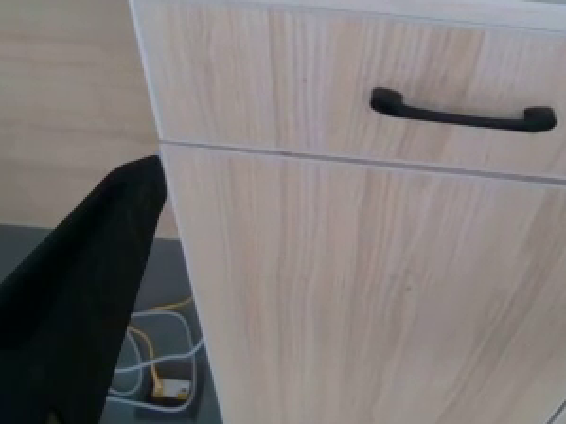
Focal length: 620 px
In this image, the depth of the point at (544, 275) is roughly 0.545m.
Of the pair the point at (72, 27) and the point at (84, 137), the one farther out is the point at (84, 137).
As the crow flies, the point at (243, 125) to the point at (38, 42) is 0.725m.
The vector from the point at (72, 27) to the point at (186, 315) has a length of 0.587m.
